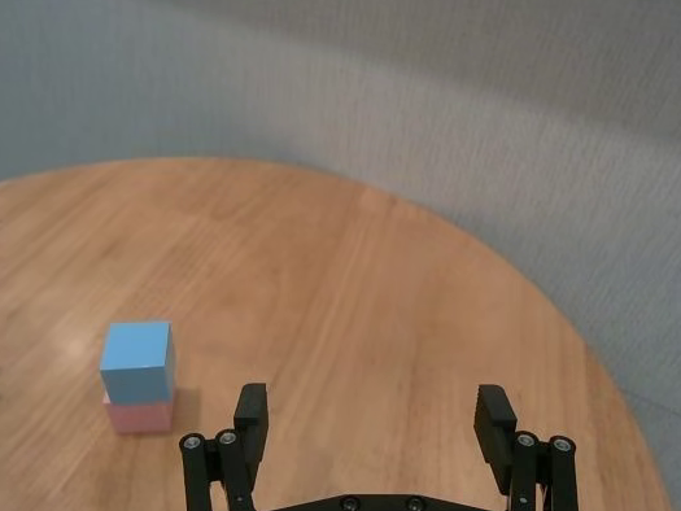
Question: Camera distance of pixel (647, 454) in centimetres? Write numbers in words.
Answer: Twenty-nine centimetres

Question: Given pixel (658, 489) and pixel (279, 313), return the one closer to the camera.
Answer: Pixel (658, 489)

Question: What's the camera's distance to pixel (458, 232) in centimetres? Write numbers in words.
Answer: Forty-five centimetres

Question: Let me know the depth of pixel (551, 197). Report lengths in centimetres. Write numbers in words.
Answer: Forty-one centimetres

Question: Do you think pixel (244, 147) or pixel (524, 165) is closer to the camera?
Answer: Pixel (524, 165)

